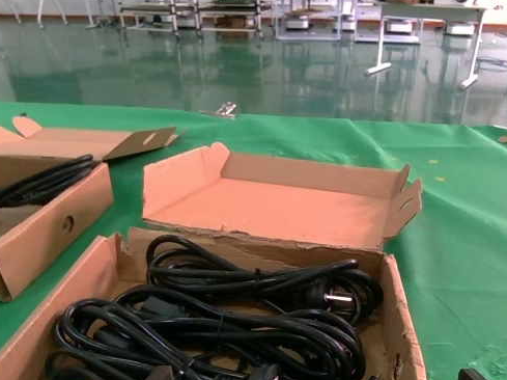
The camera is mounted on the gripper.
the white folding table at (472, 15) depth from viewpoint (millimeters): 2643
